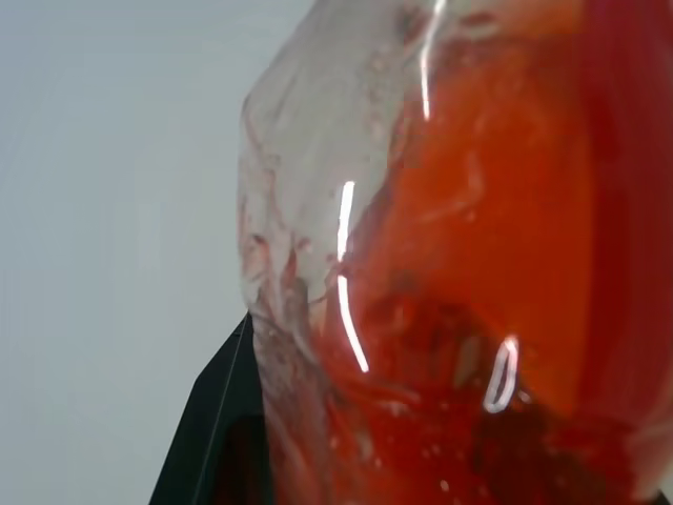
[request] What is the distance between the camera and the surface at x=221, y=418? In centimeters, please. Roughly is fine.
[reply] roughly 7 cm
